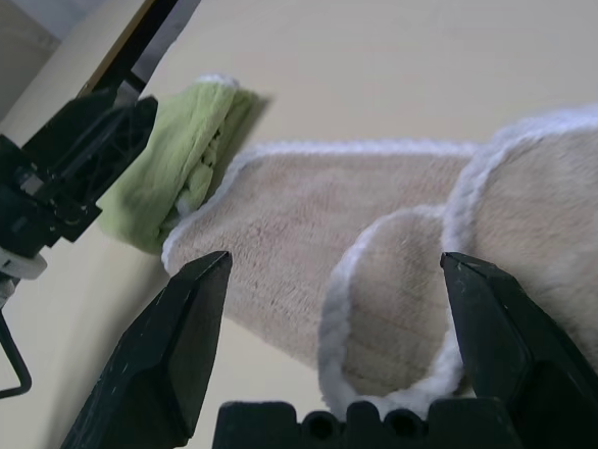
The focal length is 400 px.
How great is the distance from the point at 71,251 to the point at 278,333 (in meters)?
0.341

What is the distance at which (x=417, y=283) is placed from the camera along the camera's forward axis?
152 millimetres

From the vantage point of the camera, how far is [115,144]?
0.215m

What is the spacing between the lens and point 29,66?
5.600 feet

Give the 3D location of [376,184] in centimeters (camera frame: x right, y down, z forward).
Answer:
(4.0, -2.1, 21.2)

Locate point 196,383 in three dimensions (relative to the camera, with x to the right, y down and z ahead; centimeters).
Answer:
(-2.3, 3.6, 9.1)

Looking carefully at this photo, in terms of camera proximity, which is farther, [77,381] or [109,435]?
[77,381]

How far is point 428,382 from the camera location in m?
0.133

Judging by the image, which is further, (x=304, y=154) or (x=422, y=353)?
(x=304, y=154)

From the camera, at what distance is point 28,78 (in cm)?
170.6

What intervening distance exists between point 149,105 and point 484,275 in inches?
7.69

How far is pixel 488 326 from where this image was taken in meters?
0.093

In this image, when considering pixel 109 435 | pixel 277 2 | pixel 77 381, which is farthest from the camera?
pixel 277 2

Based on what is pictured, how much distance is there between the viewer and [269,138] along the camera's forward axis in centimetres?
30.5

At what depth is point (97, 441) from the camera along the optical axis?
6.0 cm

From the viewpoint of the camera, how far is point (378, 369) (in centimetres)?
14.7

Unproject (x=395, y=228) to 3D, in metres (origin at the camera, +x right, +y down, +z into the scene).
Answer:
(0.040, 0.002, 0.166)

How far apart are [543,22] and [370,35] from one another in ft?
0.391

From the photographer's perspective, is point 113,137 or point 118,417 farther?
point 113,137

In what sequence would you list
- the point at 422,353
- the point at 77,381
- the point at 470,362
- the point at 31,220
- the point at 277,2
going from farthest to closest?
the point at 277,2, the point at 77,381, the point at 31,220, the point at 422,353, the point at 470,362

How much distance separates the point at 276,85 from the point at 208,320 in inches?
11.00

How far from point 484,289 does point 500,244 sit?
0.052m

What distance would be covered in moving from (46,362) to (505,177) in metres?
0.379
